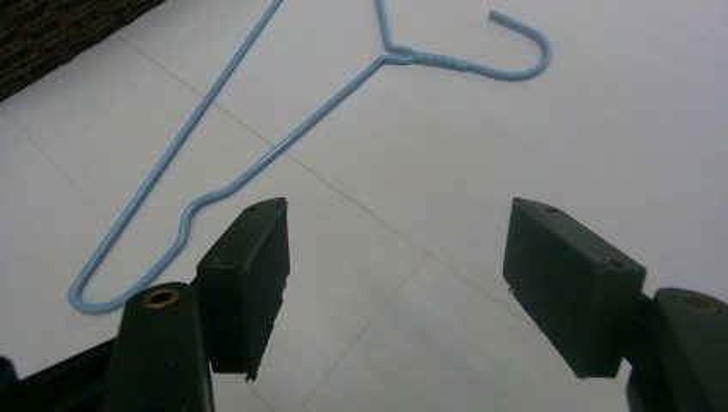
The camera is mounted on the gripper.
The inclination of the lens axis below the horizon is 60 degrees.
